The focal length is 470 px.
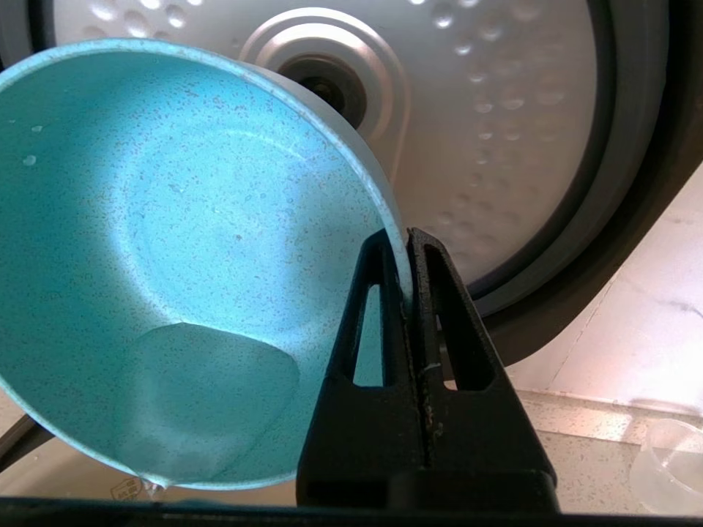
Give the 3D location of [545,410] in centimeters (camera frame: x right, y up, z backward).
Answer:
(20.1, -15.2, -48.3)

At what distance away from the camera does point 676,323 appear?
42.4cm

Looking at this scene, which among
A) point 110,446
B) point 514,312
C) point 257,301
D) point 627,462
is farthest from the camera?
point 627,462

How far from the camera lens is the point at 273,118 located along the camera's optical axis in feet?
0.457

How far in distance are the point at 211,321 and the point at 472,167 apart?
0.391ft

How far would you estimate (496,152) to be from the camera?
0.187 metres

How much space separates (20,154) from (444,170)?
5.69 inches

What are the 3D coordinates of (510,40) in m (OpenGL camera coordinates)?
(0.055, 0.077, -0.161)

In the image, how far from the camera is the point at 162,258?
16.3cm

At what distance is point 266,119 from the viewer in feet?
0.458

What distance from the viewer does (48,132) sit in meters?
0.121

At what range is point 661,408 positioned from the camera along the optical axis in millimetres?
483

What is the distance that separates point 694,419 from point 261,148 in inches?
22.05

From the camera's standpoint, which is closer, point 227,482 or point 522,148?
point 227,482

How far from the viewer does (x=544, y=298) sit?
226 millimetres

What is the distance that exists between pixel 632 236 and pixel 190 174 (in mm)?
178

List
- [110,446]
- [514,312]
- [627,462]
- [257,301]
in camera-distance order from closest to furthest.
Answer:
[110,446], [257,301], [514,312], [627,462]

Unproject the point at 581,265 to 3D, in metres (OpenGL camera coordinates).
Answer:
(0.105, -0.001, -0.213)

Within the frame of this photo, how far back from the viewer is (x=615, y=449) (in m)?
0.494

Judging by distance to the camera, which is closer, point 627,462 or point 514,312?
point 514,312

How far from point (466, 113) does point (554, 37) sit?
0.124 feet

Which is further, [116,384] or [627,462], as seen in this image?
[627,462]

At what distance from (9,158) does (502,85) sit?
0.508 feet
